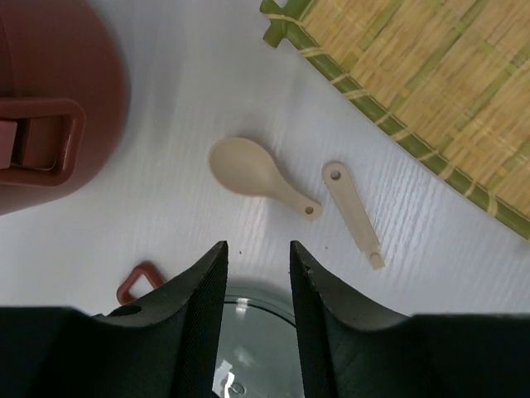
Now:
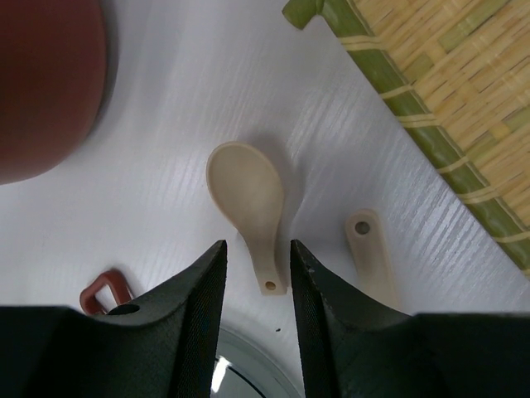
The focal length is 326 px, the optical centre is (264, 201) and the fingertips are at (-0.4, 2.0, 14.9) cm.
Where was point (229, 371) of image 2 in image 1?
[251, 307]
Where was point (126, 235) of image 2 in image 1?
[154, 230]
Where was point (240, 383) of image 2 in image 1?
[264, 316]
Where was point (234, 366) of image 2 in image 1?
[257, 302]
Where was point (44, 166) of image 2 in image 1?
[82, 182]
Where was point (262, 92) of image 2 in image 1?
[251, 94]
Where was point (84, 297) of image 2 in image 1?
[121, 290]
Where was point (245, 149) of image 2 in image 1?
[238, 141]
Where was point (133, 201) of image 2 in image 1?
[158, 199]
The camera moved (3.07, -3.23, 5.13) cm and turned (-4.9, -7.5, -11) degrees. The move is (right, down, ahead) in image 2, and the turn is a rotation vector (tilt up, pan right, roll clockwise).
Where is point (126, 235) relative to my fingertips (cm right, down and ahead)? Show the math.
In image 1: (154, 230)
Lens distortion: small
With the camera's turn undone = (154, 230) rotated by (4.9, 7.5, 11) degrees = (199, 185)
Parallax in x = 199 - 126 = 73 px
Pixels from centre = 199 - 264 = -65 px
Depth = (focal length * move right - pixels from centre * move ahead) / parallax = (326 * 3.07 - (-65) * 5.13) / 73 = (1000.82 - (-333.45)) / 73 = 1334.27 / 73 = 18.3 cm
Right of the camera = (x - centre x) * depth / focal length = (126 - 264) * 18.3 / 326 = -7.7 cm
Down from the camera = (y - centre y) * depth / focal length = (235 - 201) * 18.3 / 326 = 1.9 cm
From the fingertips = (right, down, depth) - fingertips = (-7.7, 1.9, 18.3) - (-0.4, 2.0, 14.9) = (-7.3, -0.1, 3.4) cm
Between the fingers? no
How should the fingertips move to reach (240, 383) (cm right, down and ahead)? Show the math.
In image 1: (264, 316)
Lens distortion: small
With the camera's turn undone = (264, 316) rotated by (4.9, 7.5, 11) degrees = (287, 288)
Parallax in y = 288 - 383 = -95 px
Pixels from centre = 288 - 201 = 87 px
Depth = (focal length * move down - pixels from centre * move ahead) / parallax = (326 * (-3.23) - 87 * 5.13) / (-95) = (-1052.98 - 446.31) / (-95) = -1499.29 / (-95) = 15.8 cm
Right of the camera = (x - centre x) * depth / focal length = (240 - 264) * 15.8 / 326 = -1.2 cm
Down from the camera = (y - centre y) * depth / focal length = (383 - 201) * 15.8 / 326 = 8.8 cm
From the fingertips = (right, down, depth) - fingertips = (-1.2, 8.8, 15.8) - (-0.4, 2.0, 14.9) = (-0.8, 6.8, 0.9) cm
Between the fingers? no
